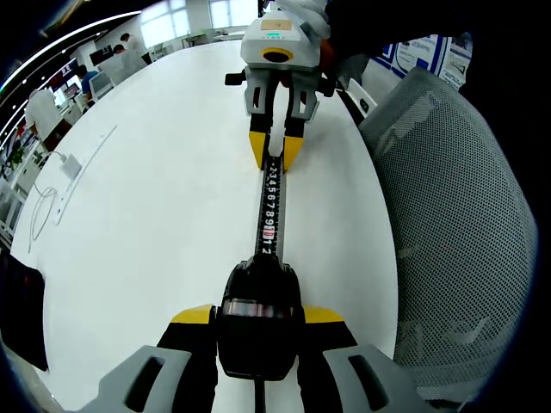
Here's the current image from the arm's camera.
**What's the depth of point [364, 201] in this frame? Round it. Write numbers in words.**
twenty-one centimetres

**how far apart point [364, 201] and point [178, 247]
Round it. Write numbers in words.**
twenty-three centimetres

**Point [123, 138]: more than 20 centimetres from the lens or not?**
yep

**Estimate how far from the lens point [306, 182] is. Round it. Write numbers in words.**
twenty-two centimetres

**Where along the depth axis is point [274, 64], counting from the camera? Round it. Write numbers in words.**
fourteen centimetres

**Depth order question: does point [178, 247] come after point [182, 300] going away from the camera?**
yep

